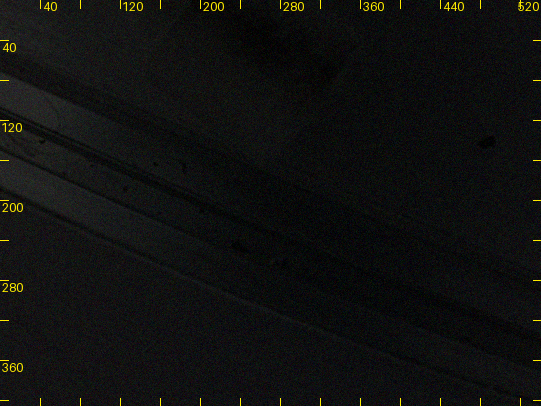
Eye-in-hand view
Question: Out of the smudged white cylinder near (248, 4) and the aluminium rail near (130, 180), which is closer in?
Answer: The smudged white cylinder.

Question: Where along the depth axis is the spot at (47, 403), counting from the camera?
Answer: Roughly 115 millimetres.

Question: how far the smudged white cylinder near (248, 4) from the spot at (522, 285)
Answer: Roughly 100 millimetres.

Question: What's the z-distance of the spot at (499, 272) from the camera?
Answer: Roughly 141 millimetres.

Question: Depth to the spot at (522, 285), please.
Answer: Roughly 142 millimetres.

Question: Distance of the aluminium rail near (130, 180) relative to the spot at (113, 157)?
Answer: Roughly 7 millimetres.

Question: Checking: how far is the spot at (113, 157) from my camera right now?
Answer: Roughly 131 millimetres.

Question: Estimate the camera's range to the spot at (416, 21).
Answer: Roughly 141 millimetres.

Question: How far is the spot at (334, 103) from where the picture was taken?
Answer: Roughly 136 millimetres.

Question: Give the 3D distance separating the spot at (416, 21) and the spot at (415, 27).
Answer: Roughly 2 millimetres.

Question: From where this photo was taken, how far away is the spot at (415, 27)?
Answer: Roughly 141 millimetres.

